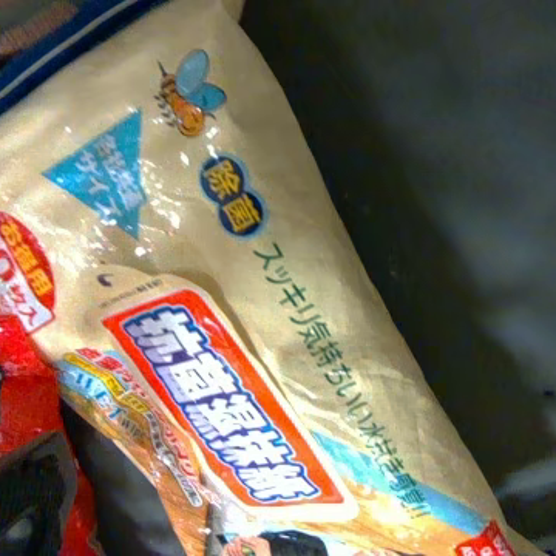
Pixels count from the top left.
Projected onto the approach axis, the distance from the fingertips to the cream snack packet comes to 2 inches.
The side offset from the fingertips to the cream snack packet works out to 2 inches to the left.
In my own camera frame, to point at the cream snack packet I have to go up.
